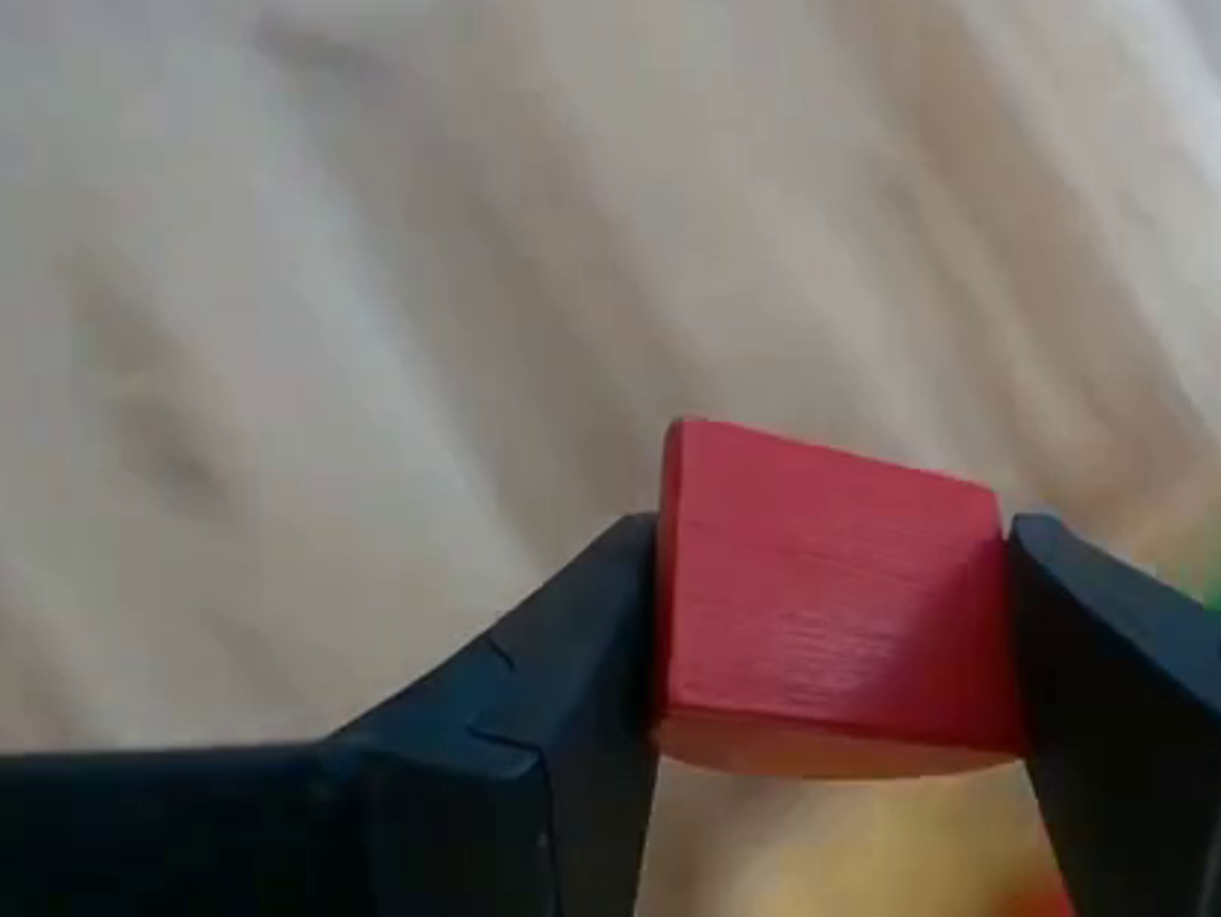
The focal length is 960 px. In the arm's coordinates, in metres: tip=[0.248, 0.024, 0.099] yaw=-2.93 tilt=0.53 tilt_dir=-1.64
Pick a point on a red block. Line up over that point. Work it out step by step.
Red block: at (839, 629)
Spot straight below the gripper: (843, 551)
Offset right in the image ≈ -0.006 m
Offset up in the image ≈ -0.007 m
Image right, in the arm's axes = (cos(yaw), sin(yaw)) = (cos(-2.93), sin(-2.93)) = (-0.978, -0.210)
Image up, in the arm's axes = (-sin(yaw), cos(yaw)) = (0.210, -0.978)
Move = offset right × image right + offset up × image up = -0.006 × (-0.978, -0.210) + (-0.007) × (0.210, -0.978) = (0.004, 0.008) m
Target = tip + move = (0.248, 0.024) + (0.004, 0.008) = (0.252, 0.032) m
Length of the move = √(0.004² + 0.008²) = 0.009 m
Lined up before moving (within 0.02 m)? 0.009 < 0.02, so yes
